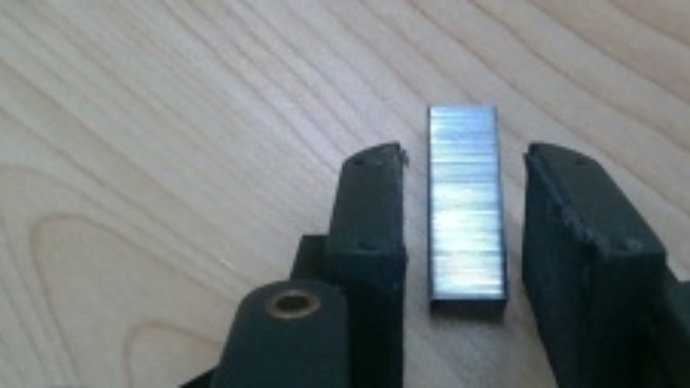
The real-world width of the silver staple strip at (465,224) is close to 1.0 cm.
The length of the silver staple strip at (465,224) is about 2.9 cm.
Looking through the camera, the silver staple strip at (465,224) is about 9.6 cm away.
